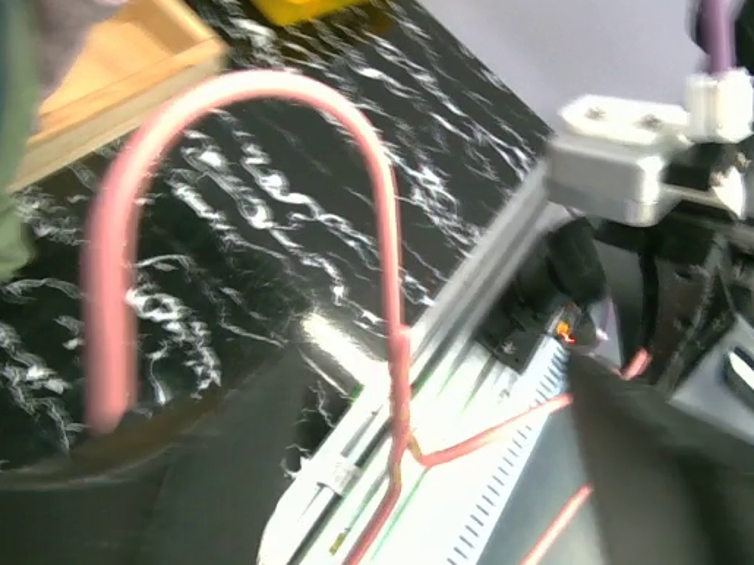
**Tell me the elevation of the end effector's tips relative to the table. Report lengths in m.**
0.357

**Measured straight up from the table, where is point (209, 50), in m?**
0.054

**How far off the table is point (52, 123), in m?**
0.049

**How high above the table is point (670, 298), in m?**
0.332

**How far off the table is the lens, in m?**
0.482

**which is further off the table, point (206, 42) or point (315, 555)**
point (206, 42)

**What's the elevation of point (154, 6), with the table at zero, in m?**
0.045

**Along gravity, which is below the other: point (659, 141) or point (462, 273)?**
point (462, 273)

